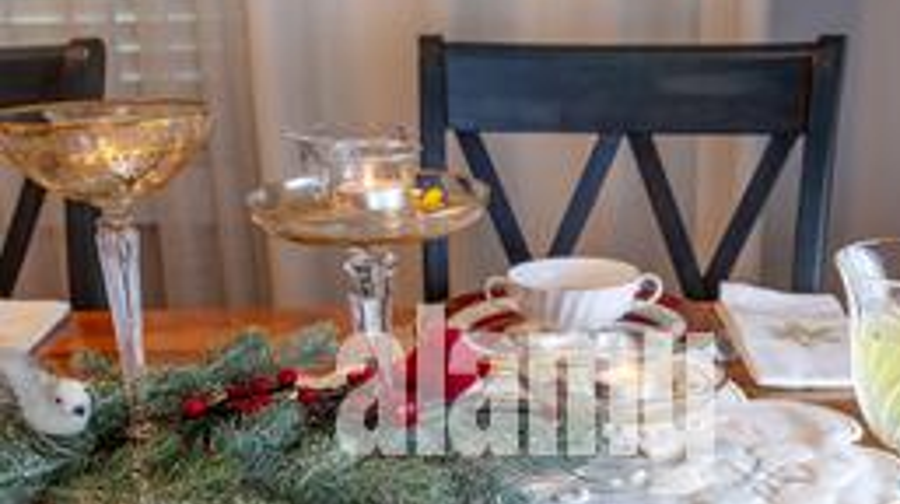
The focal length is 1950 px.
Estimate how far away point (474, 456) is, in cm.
120.6
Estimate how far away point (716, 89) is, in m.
1.868
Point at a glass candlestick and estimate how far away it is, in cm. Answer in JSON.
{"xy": [365, 211], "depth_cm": 134.8}
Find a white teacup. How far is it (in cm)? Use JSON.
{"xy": [576, 292], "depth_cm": 140.9}
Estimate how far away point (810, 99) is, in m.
1.841
